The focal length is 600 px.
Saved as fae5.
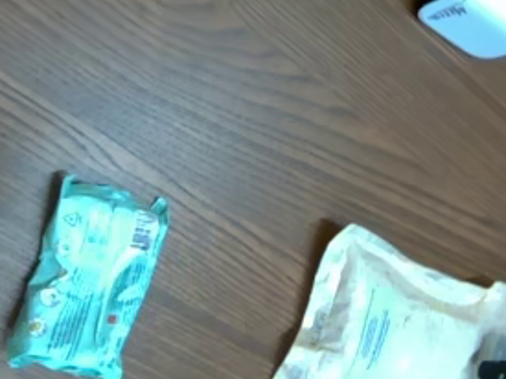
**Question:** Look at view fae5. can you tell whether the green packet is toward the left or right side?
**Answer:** left

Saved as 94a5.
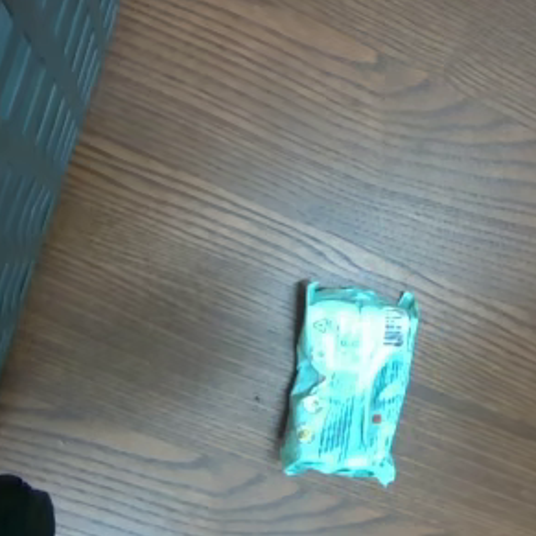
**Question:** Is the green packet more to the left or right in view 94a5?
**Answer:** right

